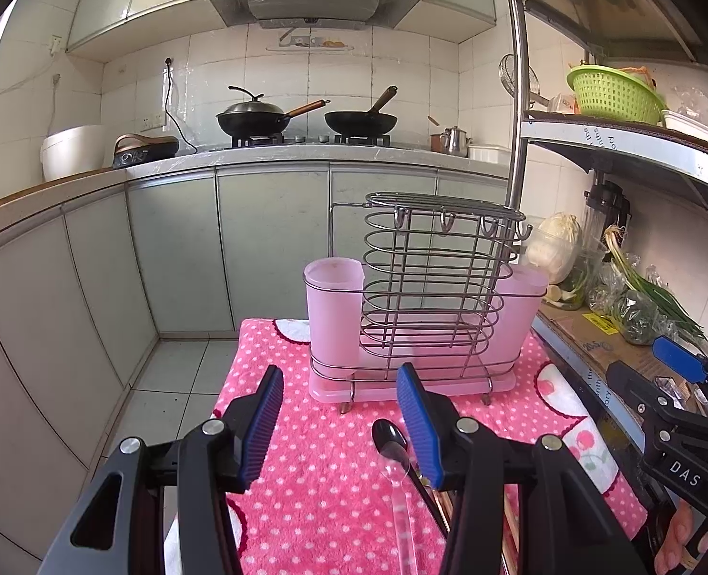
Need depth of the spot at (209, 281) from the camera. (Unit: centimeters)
104.1

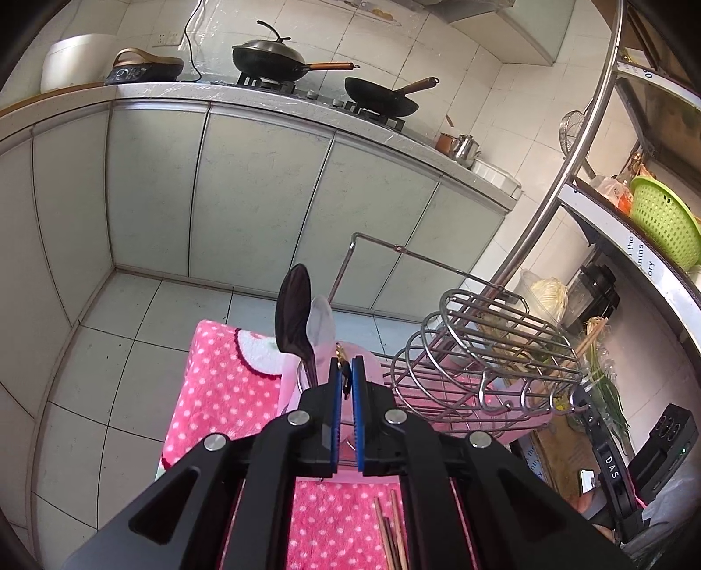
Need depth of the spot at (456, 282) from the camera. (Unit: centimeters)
119.7

